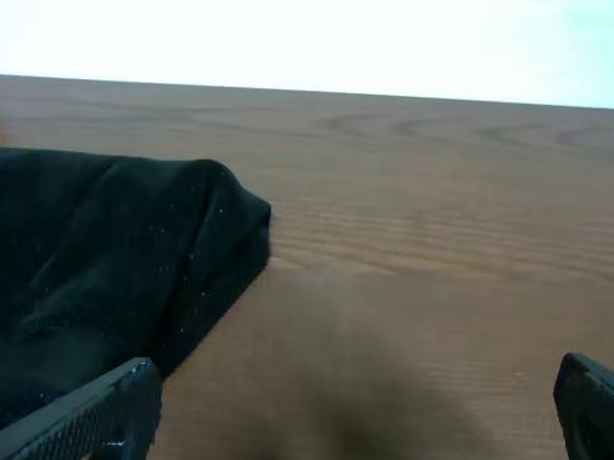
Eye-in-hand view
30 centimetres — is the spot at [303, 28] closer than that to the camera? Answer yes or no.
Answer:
no
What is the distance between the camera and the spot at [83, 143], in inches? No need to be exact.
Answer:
around 19 inches
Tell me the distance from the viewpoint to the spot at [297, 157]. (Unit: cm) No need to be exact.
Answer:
around 45 centimetres
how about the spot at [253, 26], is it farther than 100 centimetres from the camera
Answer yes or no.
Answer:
no
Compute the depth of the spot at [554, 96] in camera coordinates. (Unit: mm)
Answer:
around 556 millimetres
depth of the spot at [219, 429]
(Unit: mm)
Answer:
around 234 millimetres
